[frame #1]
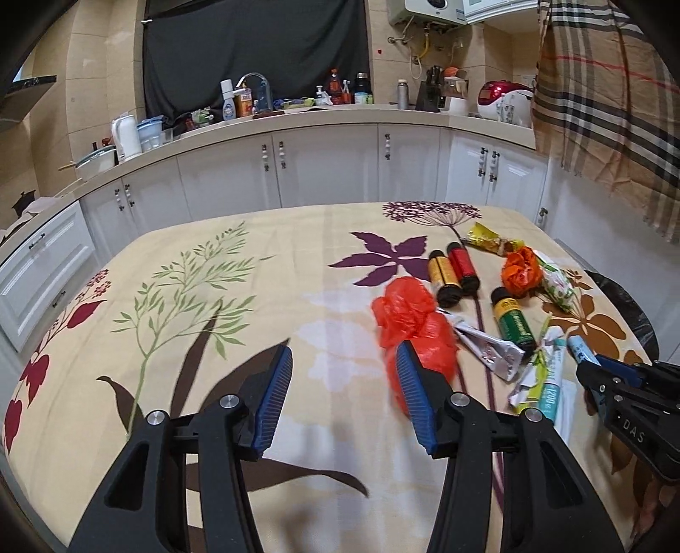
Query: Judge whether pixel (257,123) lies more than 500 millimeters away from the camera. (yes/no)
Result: yes
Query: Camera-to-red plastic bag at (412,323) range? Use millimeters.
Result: 155
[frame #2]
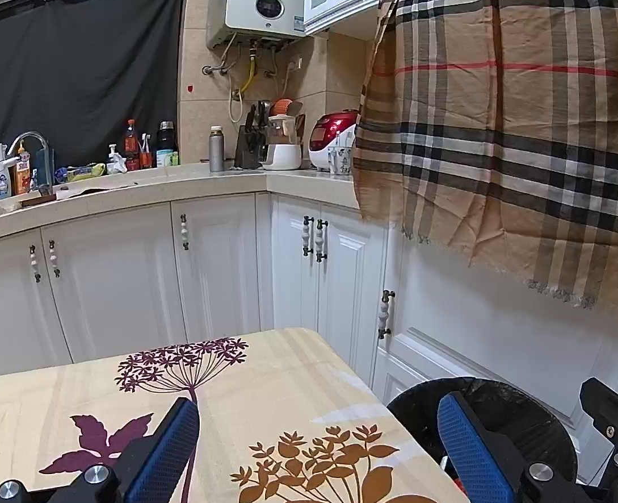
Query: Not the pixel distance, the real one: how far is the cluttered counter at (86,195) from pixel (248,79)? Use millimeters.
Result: 980
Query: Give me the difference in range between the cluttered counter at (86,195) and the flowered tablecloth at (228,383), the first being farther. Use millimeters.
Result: 519
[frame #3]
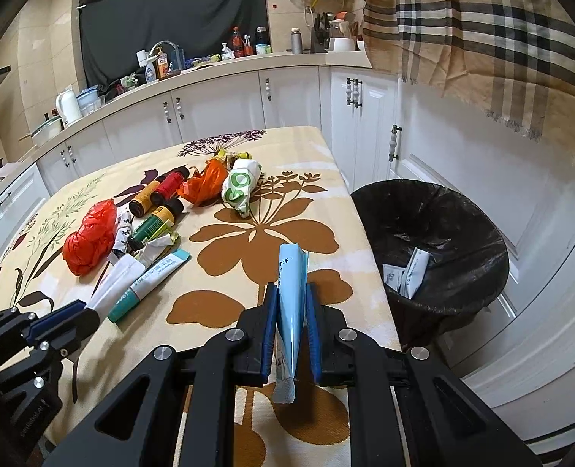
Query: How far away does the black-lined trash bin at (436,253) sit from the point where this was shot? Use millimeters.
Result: 360
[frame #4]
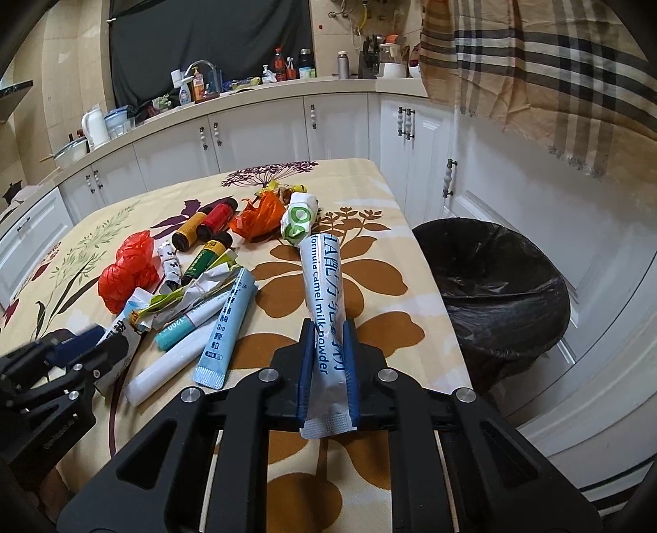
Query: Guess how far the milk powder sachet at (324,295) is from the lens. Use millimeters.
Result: 117
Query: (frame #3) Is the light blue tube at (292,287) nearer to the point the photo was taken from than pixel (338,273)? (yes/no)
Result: yes
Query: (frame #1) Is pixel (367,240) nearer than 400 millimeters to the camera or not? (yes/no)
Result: yes
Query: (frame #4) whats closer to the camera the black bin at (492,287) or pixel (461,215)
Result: black bin at (492,287)
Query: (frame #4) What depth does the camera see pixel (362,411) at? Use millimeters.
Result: 63
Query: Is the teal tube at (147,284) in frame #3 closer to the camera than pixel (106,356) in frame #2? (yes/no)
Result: yes
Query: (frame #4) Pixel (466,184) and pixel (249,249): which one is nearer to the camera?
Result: pixel (249,249)
